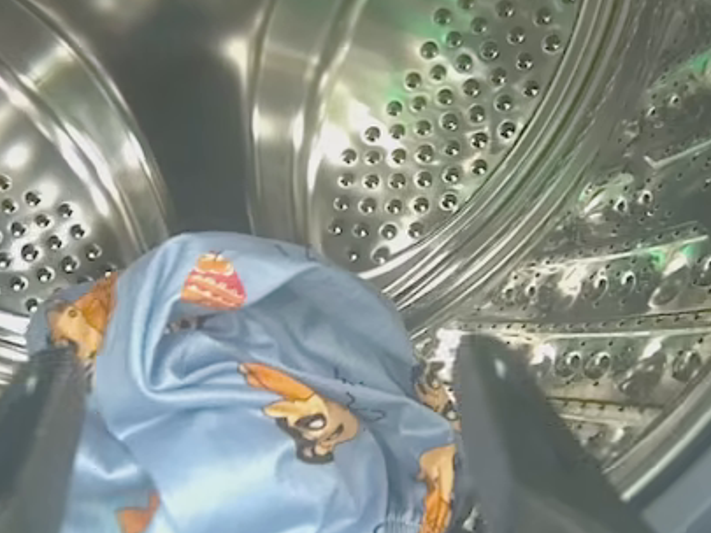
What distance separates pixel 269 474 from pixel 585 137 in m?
0.317

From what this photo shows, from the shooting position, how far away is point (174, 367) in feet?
0.784

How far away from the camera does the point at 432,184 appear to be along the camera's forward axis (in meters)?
0.498

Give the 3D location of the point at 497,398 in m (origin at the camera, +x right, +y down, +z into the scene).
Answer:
(0.015, 0.015, 0.096)

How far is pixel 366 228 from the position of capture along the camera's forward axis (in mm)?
494

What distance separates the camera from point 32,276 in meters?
0.464

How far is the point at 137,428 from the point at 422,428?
0.096 meters

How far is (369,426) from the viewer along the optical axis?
0.270 meters

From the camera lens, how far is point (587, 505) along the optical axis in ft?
0.267

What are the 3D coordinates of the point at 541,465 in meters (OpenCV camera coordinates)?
(0.018, 0.020, 0.087)

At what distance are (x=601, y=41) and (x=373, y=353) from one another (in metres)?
0.275

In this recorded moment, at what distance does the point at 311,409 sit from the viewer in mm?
251

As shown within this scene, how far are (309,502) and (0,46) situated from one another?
286 mm

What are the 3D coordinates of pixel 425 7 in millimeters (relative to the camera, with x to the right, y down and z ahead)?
(33, -131, 446)

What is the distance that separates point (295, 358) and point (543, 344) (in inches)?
8.31

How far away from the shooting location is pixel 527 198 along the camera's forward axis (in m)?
0.503

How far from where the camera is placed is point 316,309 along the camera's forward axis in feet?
0.857

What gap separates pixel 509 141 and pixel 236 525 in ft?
1.049
